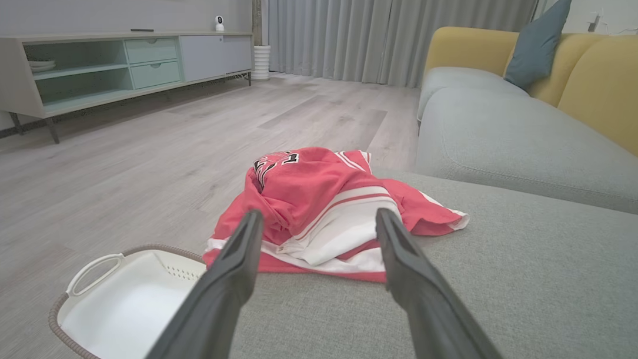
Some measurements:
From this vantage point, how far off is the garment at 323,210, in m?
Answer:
0.305 metres, roughly.
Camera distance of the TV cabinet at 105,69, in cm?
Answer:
Looks like 166.6 centimetres.
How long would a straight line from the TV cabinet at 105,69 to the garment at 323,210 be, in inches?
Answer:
Roughly 77.7 inches.
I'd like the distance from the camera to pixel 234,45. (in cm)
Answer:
I'd estimate 271.2 centimetres.
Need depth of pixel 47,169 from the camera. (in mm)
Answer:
That's 1217 millimetres.
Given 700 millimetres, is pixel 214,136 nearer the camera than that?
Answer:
No.
